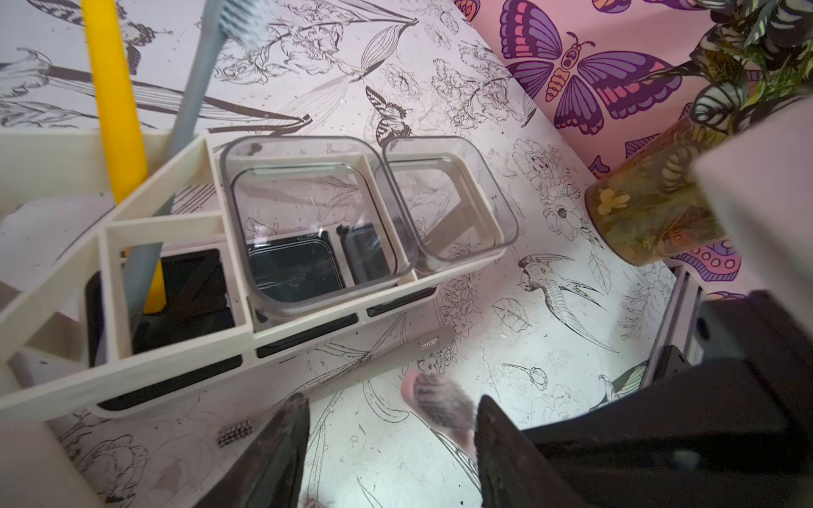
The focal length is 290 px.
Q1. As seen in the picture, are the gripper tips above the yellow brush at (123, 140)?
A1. no

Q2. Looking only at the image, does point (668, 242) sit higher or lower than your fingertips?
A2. higher

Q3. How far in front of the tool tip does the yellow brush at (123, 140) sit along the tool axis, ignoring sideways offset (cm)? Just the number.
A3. 4.0

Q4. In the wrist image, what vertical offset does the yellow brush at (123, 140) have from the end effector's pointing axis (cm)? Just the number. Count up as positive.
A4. 7.5

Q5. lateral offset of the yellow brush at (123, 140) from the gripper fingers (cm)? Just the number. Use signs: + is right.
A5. -9.2

